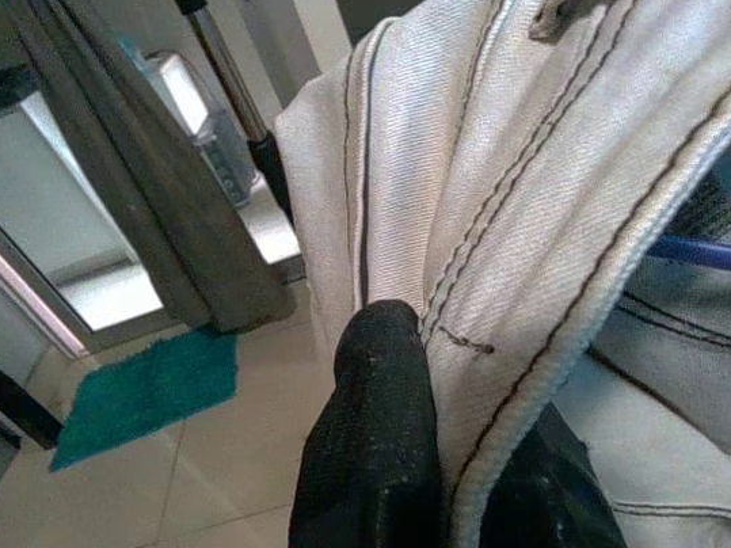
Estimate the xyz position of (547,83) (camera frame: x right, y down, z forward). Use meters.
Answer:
(0.029, -0.030, 0.087)

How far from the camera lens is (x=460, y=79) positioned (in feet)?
0.370

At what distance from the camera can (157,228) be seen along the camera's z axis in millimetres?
1199

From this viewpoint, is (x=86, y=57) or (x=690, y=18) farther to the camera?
(x=86, y=57)

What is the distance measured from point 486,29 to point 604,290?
0.232ft

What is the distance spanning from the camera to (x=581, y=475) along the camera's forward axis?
2.35 inches

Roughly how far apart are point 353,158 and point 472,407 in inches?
2.89

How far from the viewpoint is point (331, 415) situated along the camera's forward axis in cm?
6.9

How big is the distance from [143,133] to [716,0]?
1164 millimetres

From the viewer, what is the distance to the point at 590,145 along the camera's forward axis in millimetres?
66

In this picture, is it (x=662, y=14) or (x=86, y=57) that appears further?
(x=86, y=57)

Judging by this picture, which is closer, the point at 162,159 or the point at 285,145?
the point at 285,145

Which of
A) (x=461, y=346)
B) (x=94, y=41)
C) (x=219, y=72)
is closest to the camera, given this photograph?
(x=461, y=346)

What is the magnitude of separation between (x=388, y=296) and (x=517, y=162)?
41 millimetres

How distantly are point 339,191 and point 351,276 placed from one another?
1.03 inches

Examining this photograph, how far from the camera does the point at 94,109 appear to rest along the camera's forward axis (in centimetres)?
108.4

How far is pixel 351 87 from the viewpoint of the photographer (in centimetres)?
12.9

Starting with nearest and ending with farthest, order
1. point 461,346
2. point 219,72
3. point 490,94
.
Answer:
point 461,346 → point 490,94 → point 219,72

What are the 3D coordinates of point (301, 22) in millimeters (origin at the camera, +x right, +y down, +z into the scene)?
(-104, -410, 909)

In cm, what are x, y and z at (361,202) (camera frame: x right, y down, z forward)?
(-0.1, -1.5, 11.7)

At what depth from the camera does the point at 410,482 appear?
0.177 feet

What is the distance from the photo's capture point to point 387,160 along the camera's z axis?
117mm

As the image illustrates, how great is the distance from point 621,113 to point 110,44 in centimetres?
115.9
